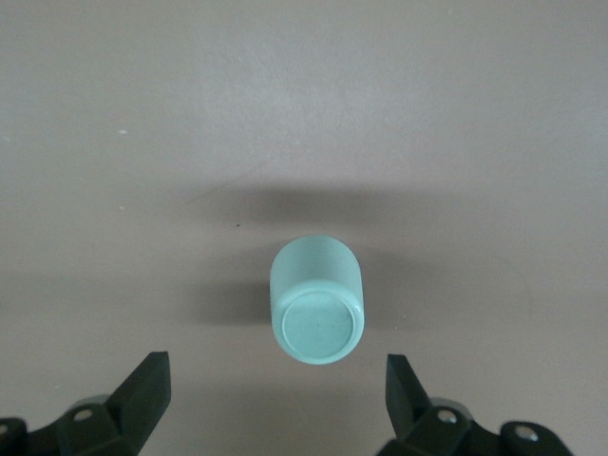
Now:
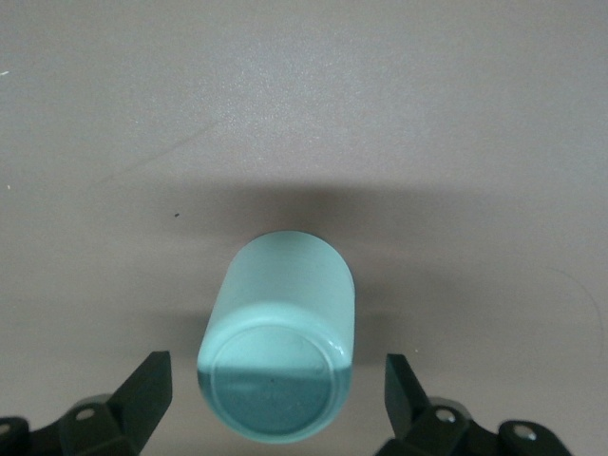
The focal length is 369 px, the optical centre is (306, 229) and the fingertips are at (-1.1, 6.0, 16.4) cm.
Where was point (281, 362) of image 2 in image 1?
[324, 314]
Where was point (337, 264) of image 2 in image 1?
[350, 256]
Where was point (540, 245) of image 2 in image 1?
[488, 240]
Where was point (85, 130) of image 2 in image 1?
[175, 169]
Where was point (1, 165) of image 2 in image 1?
[116, 193]
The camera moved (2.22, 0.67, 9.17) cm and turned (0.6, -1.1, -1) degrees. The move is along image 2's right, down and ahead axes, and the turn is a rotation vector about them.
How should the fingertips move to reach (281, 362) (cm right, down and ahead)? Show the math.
In image 1: (324, 314)
Lens distortion: small
Without the rotation = (324, 314) rotated by (-0.6, 1.1, 1) degrees = (330, 319)
Parallax in x = 330 - 281 = 49 px
Pixels from centre = 330 - 306 = 24 px
Depth = (focal length * move right - pixels from centre * move ahead) / parallax = (369 * 2.22 - 24 * 9.17) / 49 = (819.18 - 220.08) / 49 = 599.1 / 49 = 12.2 cm
Right of the camera = (x - centre x) * depth / focal length = (281 - 306) * 12.2 / 369 = -0.8 cm
Down from the camera = (y - centre y) * depth / focal length = (362 - 229) * 12.2 / 369 = 4.4 cm
From the fingertips = (right, down, depth) - fingertips = (-0.8, 4.4, 12.2) - (-1.1, 6.0, 16.4) = (0.3, -1.6, -4.2) cm
Between the fingers? no
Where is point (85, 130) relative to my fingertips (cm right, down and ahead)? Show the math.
In image 1: (175, 169)
Lens distortion: small
Without the rotation = (175, 169) rotated by (-0.6, 1.1, 1) degrees = (184, 171)
Parallax in x = 184 - 85 = 99 px
Pixels from centre = 184 - 306 = -122 px
Depth = (focal length * move right - pixels from centre * move ahead) / parallax = (369 * 2.22 - (-122) * 9.17) / 99 = (819.18 - (-1118.74)) / 99 = 1937.92 / 99 = 19.6 cm
Right of the camera ≈ -11.9 cm
Down from the camera ≈ -5.3 cm
From the fingertips = (right, down, depth) - fingertips = (-11.9, -5.3, 19.6) - (-1.1, 6.0, 16.4) = (-10.8, -11.3, 3.2) cm
Between the fingers? no
